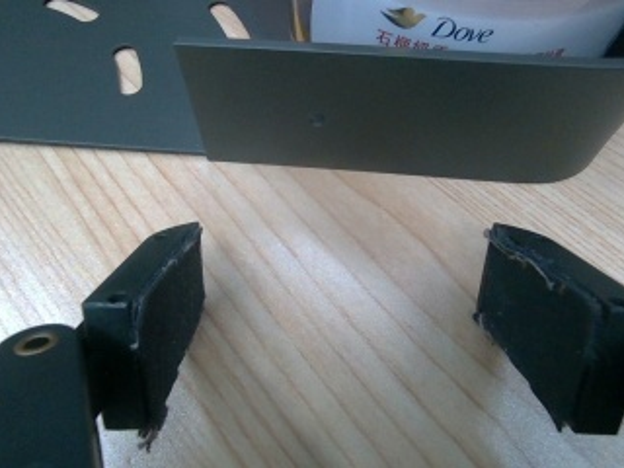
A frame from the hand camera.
Operator: Determine the distance from pixel (28, 51) to the rack wall at (414, 117). (Unit: centimeters)
Robot: Around 13.6 cm
Operator: Report the depth value at the rack wall at (414, 117). (Unit: centimeters)
Robot: Around 10.7 cm
Operator: I'd like the distance from the camera to pixel (28, 51). (Unit: centimeters)
Robot: Around 14.5 cm
Operator: Depth difference? pixel (174, 30) vs. pixel (244, 328). (Unit: centimeters)
Robot: Around 4.9 cm
Operator: I'd like the distance from the camera to pixel (601, 53). (Unit: centimeters)
Robot: Around 10.5 cm
Operator: Work out how far pixel (324, 350) is from the camera's viewpoint. (Unit: centimeters)
Robot: Around 10.1 cm
